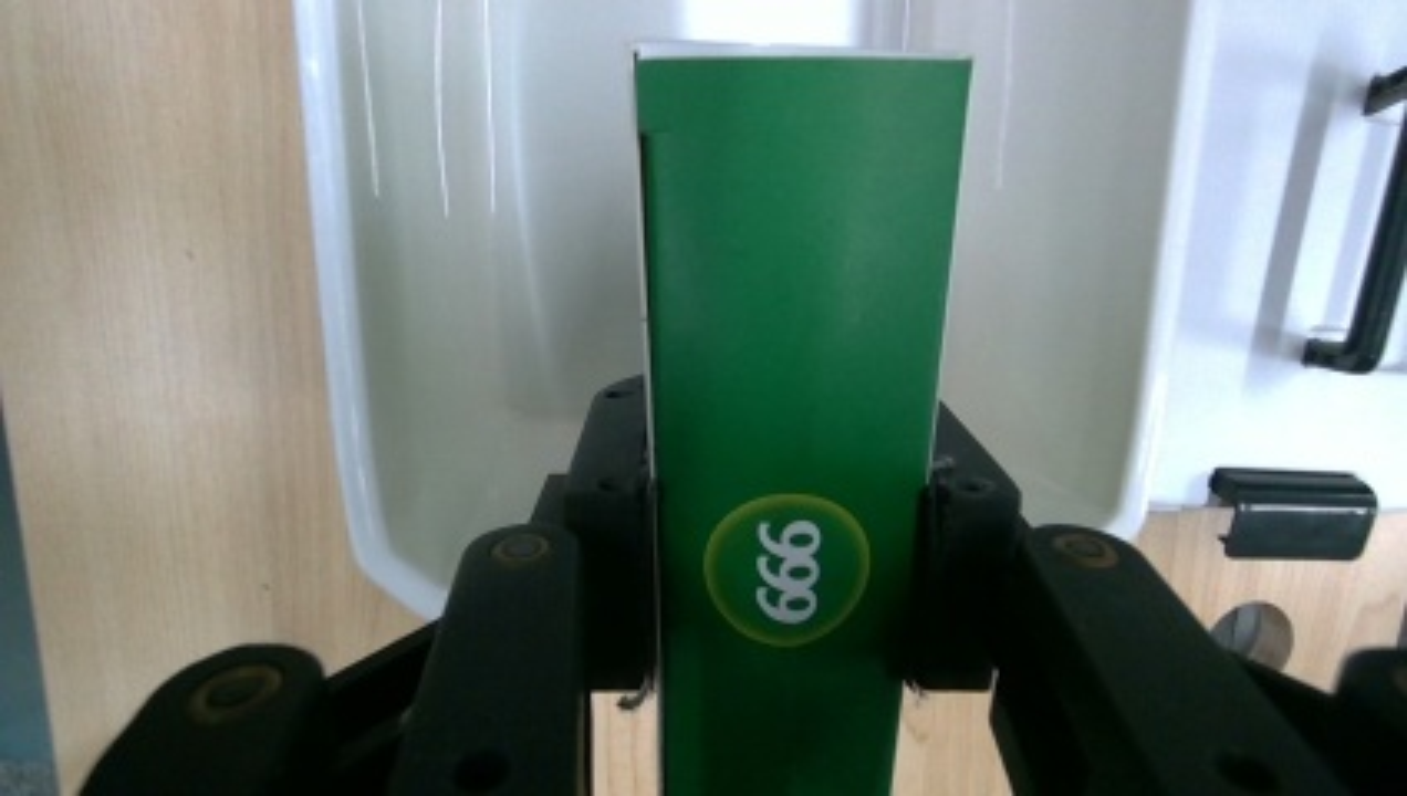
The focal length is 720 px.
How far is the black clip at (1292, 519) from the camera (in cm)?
29.3
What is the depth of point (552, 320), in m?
0.263
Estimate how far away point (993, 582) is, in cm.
7.9
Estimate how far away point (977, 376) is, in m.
0.293
